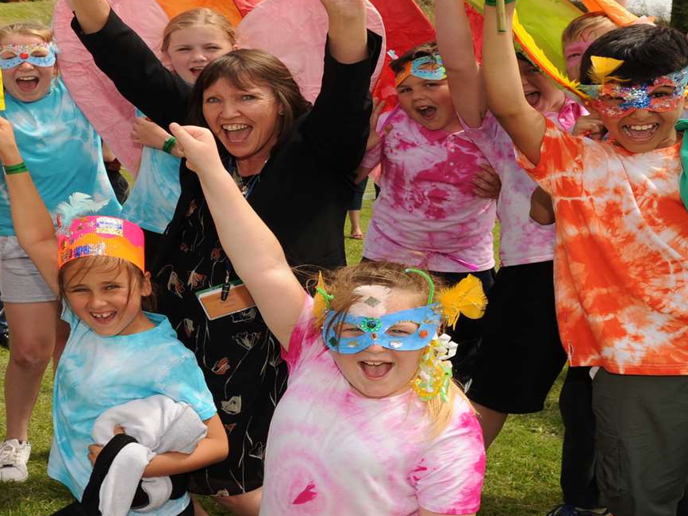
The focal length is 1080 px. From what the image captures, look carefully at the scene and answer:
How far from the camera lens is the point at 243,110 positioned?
333 centimetres

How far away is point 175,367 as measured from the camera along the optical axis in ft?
11.0

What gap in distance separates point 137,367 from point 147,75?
96 centimetres

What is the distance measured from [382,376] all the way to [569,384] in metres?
1.53

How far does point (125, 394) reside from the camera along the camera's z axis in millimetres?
3334

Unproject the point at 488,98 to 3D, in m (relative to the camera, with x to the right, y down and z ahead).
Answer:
(0.42, -0.47, 3.31)

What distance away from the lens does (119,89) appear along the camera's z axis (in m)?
3.59

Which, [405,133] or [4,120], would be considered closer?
[4,120]

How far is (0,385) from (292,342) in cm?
350

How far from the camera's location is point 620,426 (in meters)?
3.26

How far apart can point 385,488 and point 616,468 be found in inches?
34.3

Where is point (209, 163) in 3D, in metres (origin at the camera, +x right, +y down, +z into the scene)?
(-0.37, -0.26, 2.94)

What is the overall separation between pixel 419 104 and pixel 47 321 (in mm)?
1832

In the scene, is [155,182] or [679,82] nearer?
[679,82]

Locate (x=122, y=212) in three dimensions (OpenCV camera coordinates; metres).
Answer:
(-0.83, -0.17, 3.99)

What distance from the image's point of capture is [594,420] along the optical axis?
4118 millimetres

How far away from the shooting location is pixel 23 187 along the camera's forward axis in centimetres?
339

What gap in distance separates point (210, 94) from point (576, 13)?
127 centimetres

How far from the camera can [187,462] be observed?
10.8 feet

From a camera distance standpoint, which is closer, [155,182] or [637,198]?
[637,198]

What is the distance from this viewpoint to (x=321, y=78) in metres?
3.64
